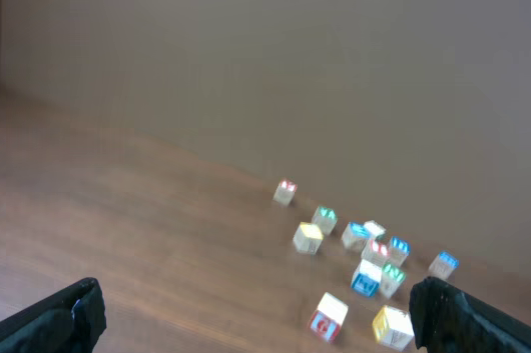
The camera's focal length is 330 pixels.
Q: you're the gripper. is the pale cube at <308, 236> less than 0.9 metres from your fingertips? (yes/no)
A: yes
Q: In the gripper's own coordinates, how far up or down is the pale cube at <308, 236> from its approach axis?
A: 0.203 metres down
